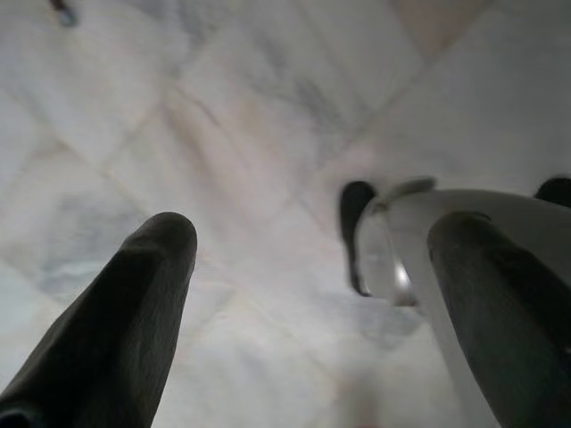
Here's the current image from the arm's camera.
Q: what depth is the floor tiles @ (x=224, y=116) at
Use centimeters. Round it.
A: 58 cm
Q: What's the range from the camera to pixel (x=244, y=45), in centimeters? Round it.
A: 58 cm
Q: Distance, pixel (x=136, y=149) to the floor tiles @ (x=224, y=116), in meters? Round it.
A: 0.16 m
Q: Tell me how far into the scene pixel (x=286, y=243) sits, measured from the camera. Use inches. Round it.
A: 24 in
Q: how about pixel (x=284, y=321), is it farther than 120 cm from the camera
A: no
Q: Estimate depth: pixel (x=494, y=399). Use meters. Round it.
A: 0.08 m
